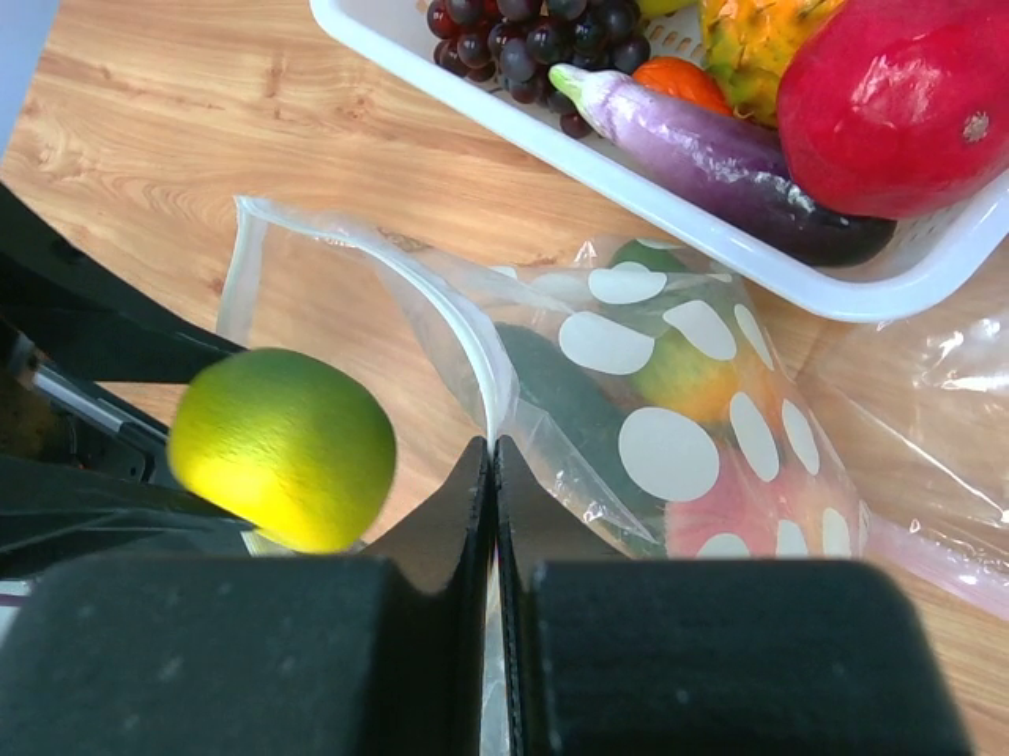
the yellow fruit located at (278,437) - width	7.0 cm.
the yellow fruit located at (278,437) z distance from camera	17.8 cm.
